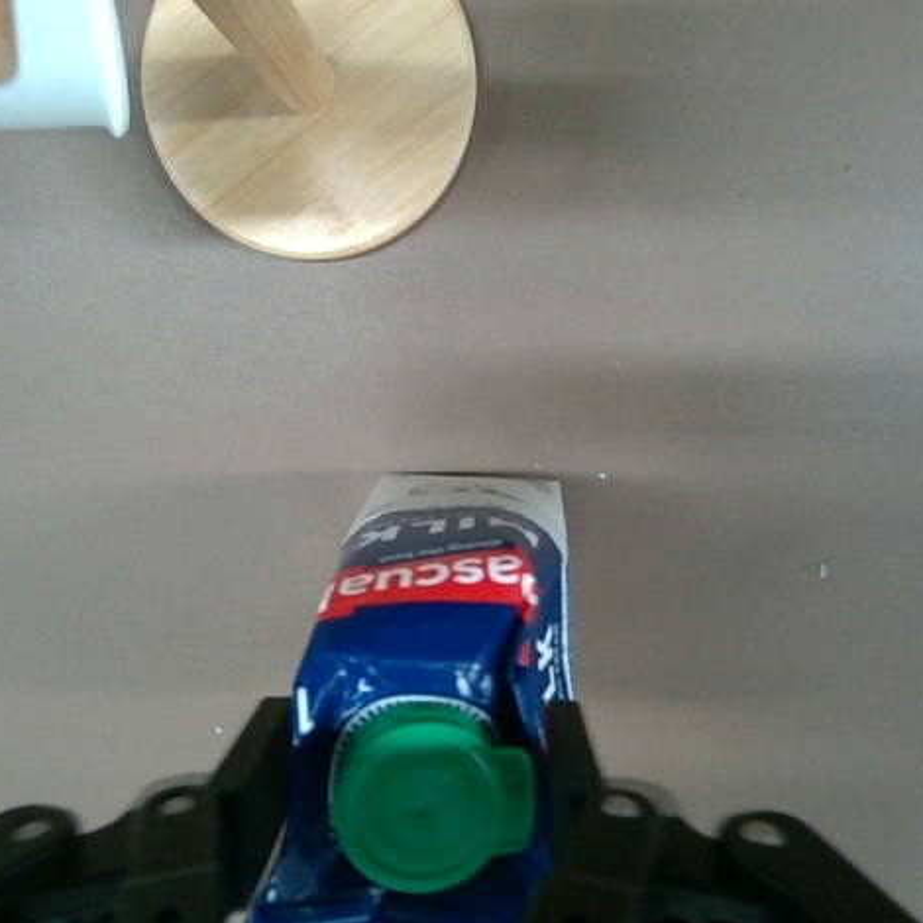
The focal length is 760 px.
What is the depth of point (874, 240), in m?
0.297
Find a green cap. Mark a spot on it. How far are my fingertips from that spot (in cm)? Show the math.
Where the fingertips would meet: pixel (418, 767), depth ≈ 16.4 cm
Green cap: pixel (431, 800), depth ≈ 13.2 cm
Forward = object depth - fingertip depth = 13.2 - 16.4 = -3.2 cm
Right of the fingertips ≈ 0.4 cm
Down from the fingertips ≈ -0.6 cm
Straight-line distance = √(forward² + right² + down²) = √((-3.2)² + 0.4² + (-0.6)²) = 3.3 cm
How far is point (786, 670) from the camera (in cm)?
33.3
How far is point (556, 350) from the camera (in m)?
0.309
